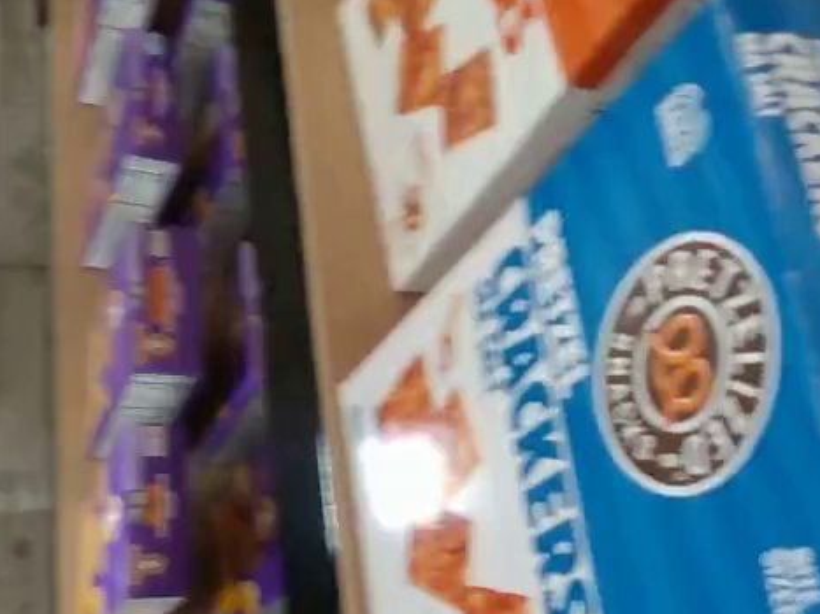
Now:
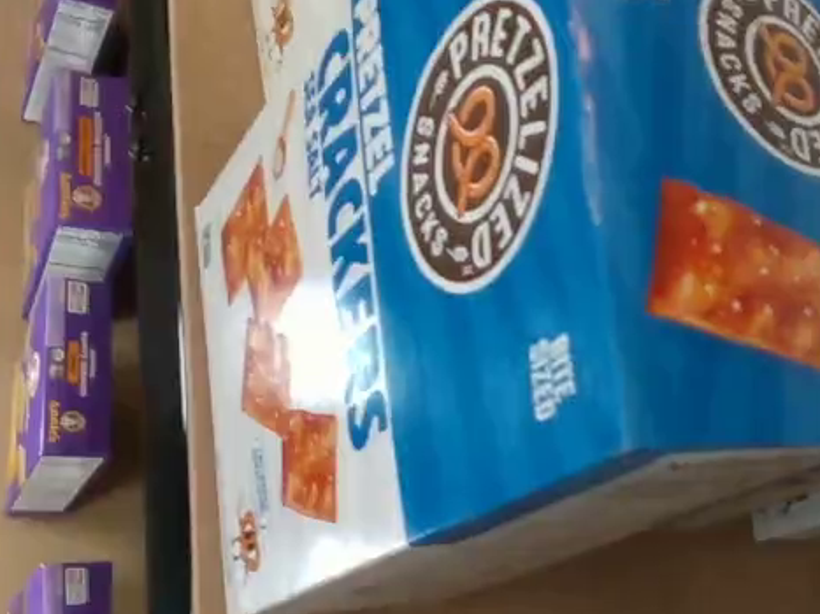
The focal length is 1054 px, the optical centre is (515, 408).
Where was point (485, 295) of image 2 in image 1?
[704, 501]
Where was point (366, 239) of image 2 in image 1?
[557, 437]
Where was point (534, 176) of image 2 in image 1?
[753, 399]
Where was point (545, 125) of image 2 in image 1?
[763, 356]
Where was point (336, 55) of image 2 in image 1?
[512, 268]
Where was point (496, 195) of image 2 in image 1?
[709, 411]
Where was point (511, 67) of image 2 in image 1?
[718, 300]
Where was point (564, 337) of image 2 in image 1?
[807, 550]
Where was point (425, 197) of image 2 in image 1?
[626, 405]
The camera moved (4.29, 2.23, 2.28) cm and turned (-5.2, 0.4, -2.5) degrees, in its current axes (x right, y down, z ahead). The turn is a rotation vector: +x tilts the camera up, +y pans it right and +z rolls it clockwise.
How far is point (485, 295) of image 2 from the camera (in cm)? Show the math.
Match in image 1: (704, 501)
Lens distortion: small
With the camera's turn undone = (704, 501) rotated by (5.2, -0.4, 2.5) degrees = (694, 413)
Shift in x = 694 - 485 = 209 px
Pixels from centre = 694 - 515 = 179 px
Depth = (focal length × move right - pixels from centre × move ahead) / shift = (1054 × 4.29 - 179 × 2.28) / 209 = (4521.66 - 408.12) / 209 = 4113.54 / 209 = 19.7 cm
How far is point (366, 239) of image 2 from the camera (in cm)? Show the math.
Match in image 1: (557, 437)
Lens distortion: small
With the camera's turn undone = (557, 437) rotated by (5.2, -0.4, 2.5) degrees = (550, 343)
Shift in x = 550 - 366 = 184 px
Pixels from centre = 550 - 515 = 35 px
Depth = (focal length × move right - pixels from centre × move ahead) / shift = (1054 × 4.29 - 35 × 2.28) / 184 = (4521.66 - 79.8) / 184 = 4441.86 / 184 = 24.1 cm
